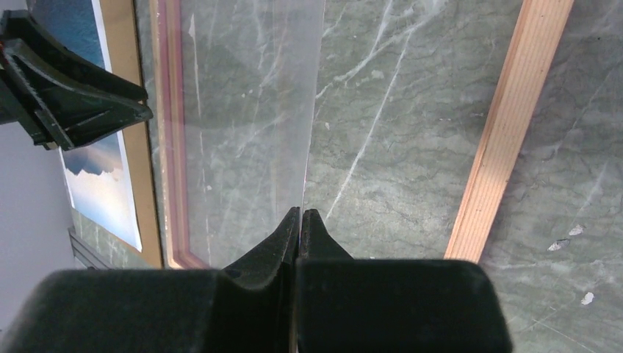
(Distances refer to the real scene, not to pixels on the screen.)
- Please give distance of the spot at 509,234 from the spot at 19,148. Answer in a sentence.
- The distance is about 0.817 meters.
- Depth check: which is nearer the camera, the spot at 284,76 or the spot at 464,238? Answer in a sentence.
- The spot at 464,238 is in front.
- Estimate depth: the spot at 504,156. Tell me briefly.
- About 0.173 meters from the camera.
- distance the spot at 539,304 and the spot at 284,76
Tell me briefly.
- 0.232 meters or so.
